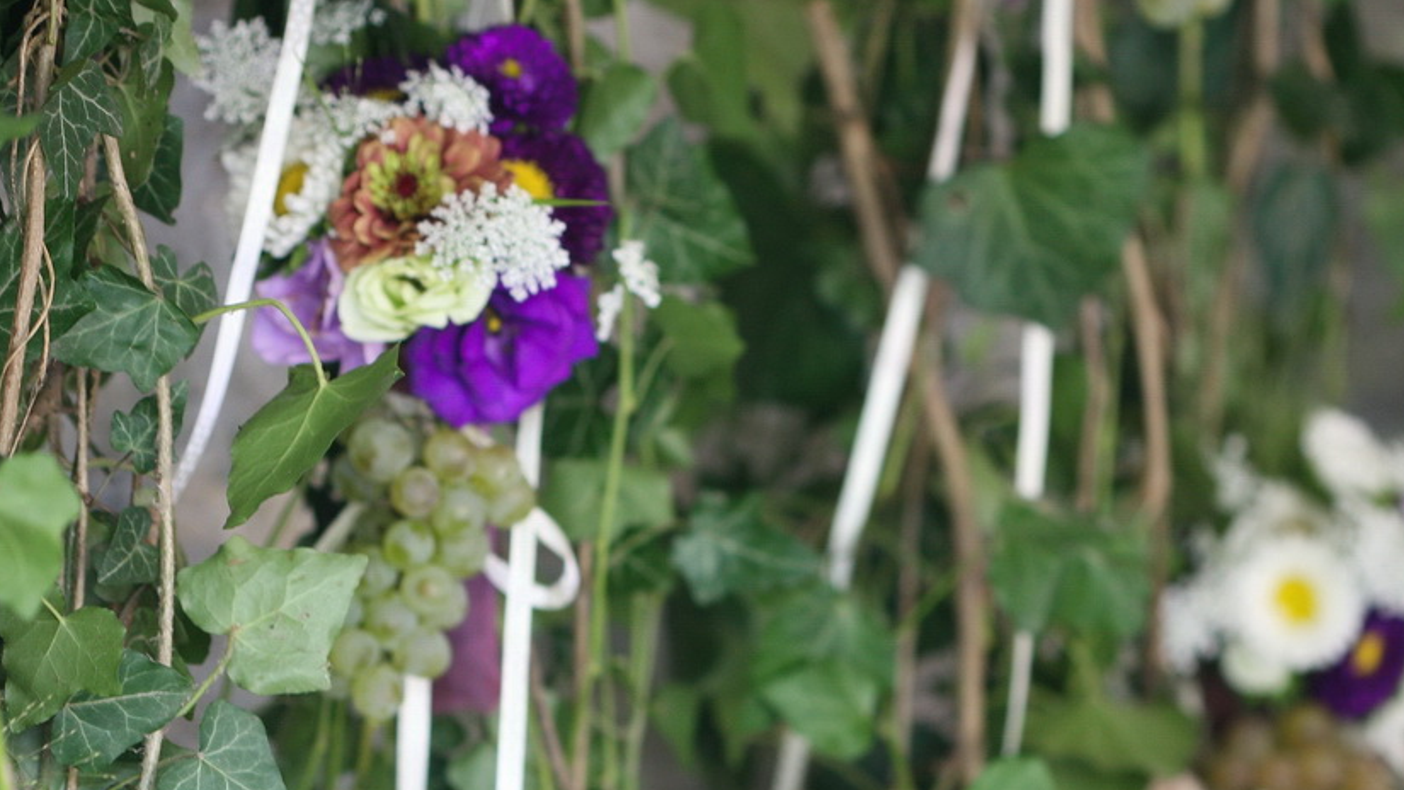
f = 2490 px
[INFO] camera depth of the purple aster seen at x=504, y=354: 73.3 cm
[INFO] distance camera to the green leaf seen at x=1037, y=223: 87.5 cm
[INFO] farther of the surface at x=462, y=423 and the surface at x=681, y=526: The surface at x=681, y=526
